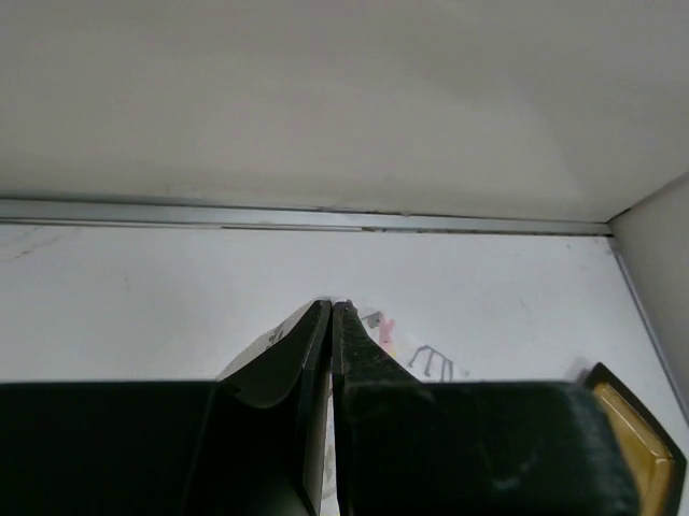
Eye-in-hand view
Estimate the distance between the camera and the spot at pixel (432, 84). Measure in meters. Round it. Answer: It's 0.41 m away.
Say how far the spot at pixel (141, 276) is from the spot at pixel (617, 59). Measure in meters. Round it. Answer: Close to 0.54 m.
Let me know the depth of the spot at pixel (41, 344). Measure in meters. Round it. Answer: Maybe 0.39 m.
